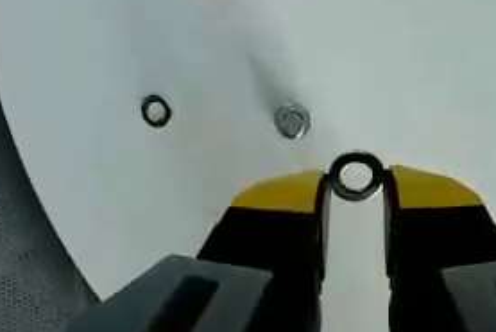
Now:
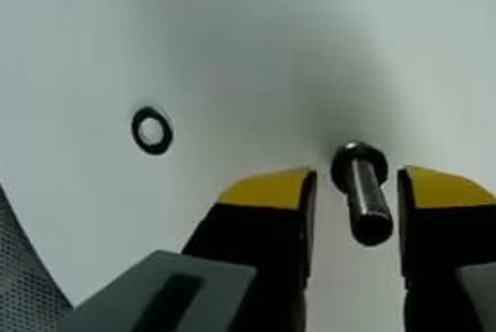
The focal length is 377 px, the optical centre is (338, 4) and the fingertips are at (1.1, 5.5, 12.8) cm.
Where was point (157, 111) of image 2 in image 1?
[160, 97]
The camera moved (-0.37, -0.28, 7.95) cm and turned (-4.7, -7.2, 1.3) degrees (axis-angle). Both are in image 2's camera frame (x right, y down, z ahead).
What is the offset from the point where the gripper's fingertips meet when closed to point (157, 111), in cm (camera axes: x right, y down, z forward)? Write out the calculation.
In image 1: (160, 97)
Lens distortion: large, but it mostly cancels out here
Corrected for the turn = (160, 97) rotated by (4.7, 7.2, -1.3) degrees = (219, 64)
Disparity in x = 219 - 157 = 62 px
Pixels from centre = 219 - 338 = -119 px
Depth = (focal length · move right - pixels from centre · move ahead) / disparity = (377 · (-0.37) - (-119) · 7.95) / 62 = (-139.49 - (-946.05)) / 62 = 806.56 / 62 = 13.0 cm
Right of the camera ≈ -7.0 cm
Down from the camera ≈ 4.2 cm
Offset = (right, down, depth) - fingertips = (-7.0, 4.2, 13.0) - (1.1, 5.5, 12.8) = (-8.1, -1.3, 0.2) cm
Between the fingers? no
